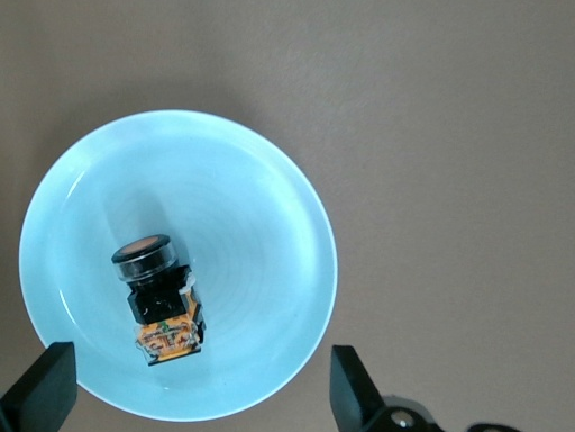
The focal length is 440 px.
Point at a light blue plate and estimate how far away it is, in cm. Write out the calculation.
Location: (190, 176)
Endpoints: (73, 145), (285, 384)
Apparent size = sqrt((285 - 73)**2 + (384 - 145)**2) = 319 px
Physical size ~ 18.5 cm
Depth = focal length * physical size / apparent size = 440 * 18.5 / 319 = 25.5 cm
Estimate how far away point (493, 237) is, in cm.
26.0
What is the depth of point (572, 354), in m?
0.268
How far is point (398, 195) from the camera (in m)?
0.258
